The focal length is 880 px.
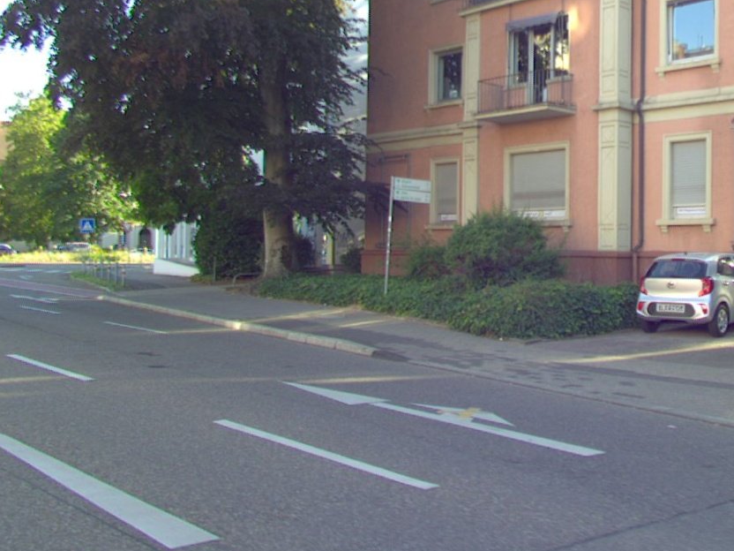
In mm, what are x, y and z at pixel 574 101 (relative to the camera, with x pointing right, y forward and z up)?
(5329, 22021, 4331)

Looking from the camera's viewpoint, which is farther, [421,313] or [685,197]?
[685,197]

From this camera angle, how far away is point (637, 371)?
11.7 metres

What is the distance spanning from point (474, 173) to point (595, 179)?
437 cm

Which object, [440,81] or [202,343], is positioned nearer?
[202,343]

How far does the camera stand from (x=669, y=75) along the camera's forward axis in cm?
2033

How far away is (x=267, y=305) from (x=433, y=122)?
24.7 feet

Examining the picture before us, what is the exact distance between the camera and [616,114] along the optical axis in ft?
68.4

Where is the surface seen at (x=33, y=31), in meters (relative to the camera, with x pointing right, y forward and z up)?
(-8.84, 25.67, 6.47)

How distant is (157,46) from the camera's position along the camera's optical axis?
74.1 feet

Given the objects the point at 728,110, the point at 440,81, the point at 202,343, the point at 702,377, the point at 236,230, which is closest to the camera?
the point at 702,377

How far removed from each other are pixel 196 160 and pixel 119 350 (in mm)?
15615

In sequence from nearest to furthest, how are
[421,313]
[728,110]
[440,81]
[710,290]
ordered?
[710,290], [421,313], [728,110], [440,81]

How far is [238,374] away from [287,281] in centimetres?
1616

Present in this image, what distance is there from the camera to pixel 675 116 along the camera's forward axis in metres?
20.2

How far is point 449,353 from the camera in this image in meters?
14.1

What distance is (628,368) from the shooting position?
474 inches

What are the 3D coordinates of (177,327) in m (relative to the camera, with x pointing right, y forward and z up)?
(-3.94, 20.19, -1.05)

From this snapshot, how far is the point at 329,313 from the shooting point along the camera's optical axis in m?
21.8

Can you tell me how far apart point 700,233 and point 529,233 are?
4.08 metres

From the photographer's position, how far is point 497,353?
46.2 feet

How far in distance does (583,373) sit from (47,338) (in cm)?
939

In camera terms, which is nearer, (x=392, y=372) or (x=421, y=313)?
(x=392, y=372)
